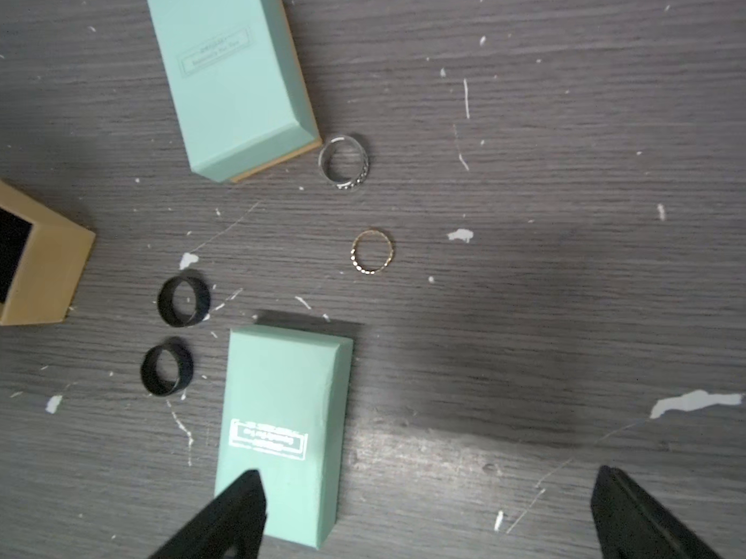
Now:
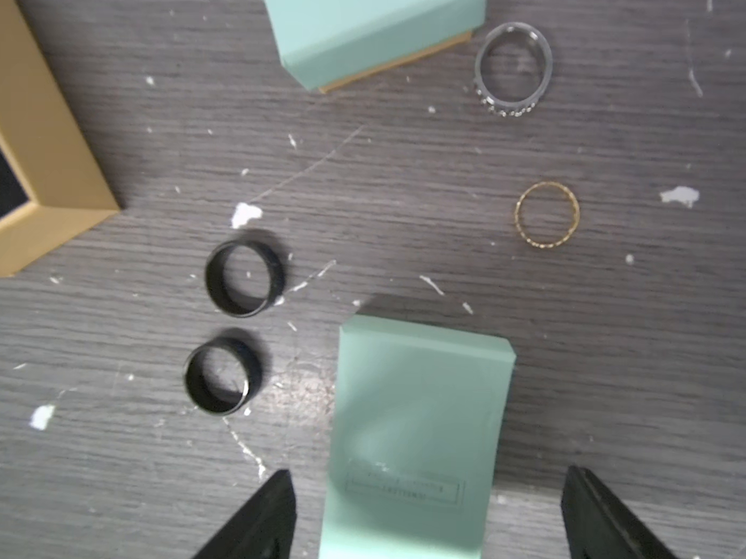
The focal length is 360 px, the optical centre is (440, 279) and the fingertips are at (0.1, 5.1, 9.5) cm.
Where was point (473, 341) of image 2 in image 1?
[317, 336]
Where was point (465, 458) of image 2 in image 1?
[306, 418]
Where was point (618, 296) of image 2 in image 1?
[425, 306]
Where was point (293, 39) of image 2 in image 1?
[199, 156]
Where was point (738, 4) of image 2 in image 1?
[485, 113]
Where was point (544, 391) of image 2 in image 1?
[380, 377]
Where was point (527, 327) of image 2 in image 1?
[366, 330]
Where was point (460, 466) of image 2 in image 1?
[303, 424]
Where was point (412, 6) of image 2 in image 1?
[261, 137]
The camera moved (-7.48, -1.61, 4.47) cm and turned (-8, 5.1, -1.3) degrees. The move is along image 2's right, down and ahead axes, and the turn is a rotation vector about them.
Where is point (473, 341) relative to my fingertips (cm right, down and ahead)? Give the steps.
Match in image 1: (317, 336)
Lens distortion: small
Without the rotation = (317, 336) rotated by (8, -5.1, 1.3) degrees = (281, 283)
Disparity in x = 281 - 473 = -192 px
Pixels from centre = 281 - 440 = -159 px
Depth = (focal length × move right - pixels from centre × move ahead) / disparity = (360 × (-7.48) - (-159) × 4.47) / (-192) = (-2692.8 - (-710.73)) / (-192) = -1982.07 / (-192) = 10.3 cm
Right of the camera = (x - centre x) × depth / focal length = (473 - 440) × 10.3 / 360 = 0.9 cm
Down from the camera = (y - centre y) × depth / focal length = (341 - 279) × 10.3 / 360 = 1.8 cm
From the fingertips = (right, down, depth) - fingertips = (0.9, 1.8, 10.3) - (0.1, 5.1, 9.5) = (0.8, -3.3, 0.8) cm
If I closed now, would that point be between the fingertips? no
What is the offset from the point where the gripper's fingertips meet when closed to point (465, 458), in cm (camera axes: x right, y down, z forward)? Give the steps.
Match in image 1: (306, 418)
Lens distortion: small
Without the rotation = (306, 418) rotated by (8, -5.1, 1.3) degrees = (272, 364)
Disparity in x = 272 - 465 = -193 px
Pixels from centre = 272 - 440 = -168 px
Depth = (focal length × move right - pixels from centre × move ahead) / disparity = (360 × (-7.48) - (-168) × 4.47) / (-193) = (-2692.8 - (-750.96)) / (-193) = -1941.84 / (-193) = 10.1 cm
Right of the camera ≈ 0.7 cm
Down from the camera ≈ 4.7 cm
From the fingertips = (right, down, depth) - fingertips = (0.7, 4.7, 10.1) - (0.1, 5.1, 9.5) = (0.6, -0.4, 0.6) cm
If I closed now, would that point be between the fingertips? maybe
